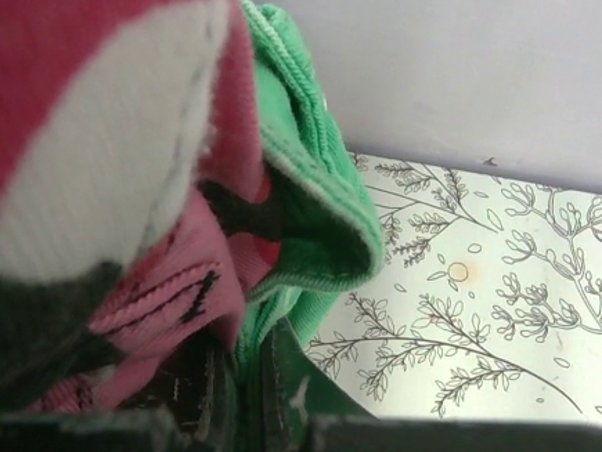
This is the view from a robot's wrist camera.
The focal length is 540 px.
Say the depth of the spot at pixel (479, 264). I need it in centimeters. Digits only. 25.3
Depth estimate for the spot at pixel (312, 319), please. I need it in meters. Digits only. 0.137
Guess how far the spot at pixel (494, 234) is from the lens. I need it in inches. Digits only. 10.1
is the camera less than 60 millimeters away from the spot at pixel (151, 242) No
